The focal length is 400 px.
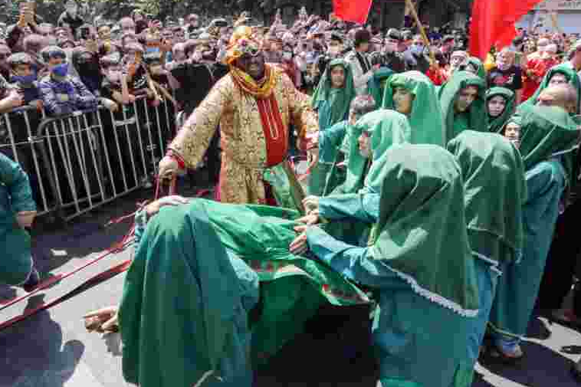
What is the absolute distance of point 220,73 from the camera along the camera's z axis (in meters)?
6.94

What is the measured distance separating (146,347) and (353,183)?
1854 mm

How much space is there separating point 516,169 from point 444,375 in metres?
1.16

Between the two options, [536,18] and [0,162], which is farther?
[536,18]

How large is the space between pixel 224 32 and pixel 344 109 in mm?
6383

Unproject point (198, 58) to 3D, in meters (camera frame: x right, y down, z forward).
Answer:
(-1.51, -2.21, 6.55)

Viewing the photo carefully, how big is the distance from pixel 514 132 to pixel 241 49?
2078mm

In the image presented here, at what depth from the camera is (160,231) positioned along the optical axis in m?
1.59

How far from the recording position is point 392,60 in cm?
721

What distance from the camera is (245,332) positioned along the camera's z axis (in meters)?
1.94

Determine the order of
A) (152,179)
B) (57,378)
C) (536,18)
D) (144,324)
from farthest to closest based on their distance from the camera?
(536,18), (152,179), (57,378), (144,324)

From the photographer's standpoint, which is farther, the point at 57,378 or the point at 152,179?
the point at 152,179

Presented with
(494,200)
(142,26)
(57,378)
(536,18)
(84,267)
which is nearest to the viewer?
(494,200)

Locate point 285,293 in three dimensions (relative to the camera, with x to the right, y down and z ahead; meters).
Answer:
(-0.03, 0.55, 2.23)

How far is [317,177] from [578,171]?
2.56 meters

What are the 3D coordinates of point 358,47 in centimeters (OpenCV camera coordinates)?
(98, -212, 585)

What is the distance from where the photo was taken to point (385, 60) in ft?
23.3

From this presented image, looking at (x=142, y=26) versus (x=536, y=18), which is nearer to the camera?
(x=142, y=26)

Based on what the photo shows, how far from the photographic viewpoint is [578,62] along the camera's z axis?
5580 mm

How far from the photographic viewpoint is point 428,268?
5.82 ft

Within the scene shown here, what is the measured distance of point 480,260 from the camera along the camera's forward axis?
7.83 ft

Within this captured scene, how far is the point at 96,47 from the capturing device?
6.24 metres

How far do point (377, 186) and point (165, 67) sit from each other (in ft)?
17.3
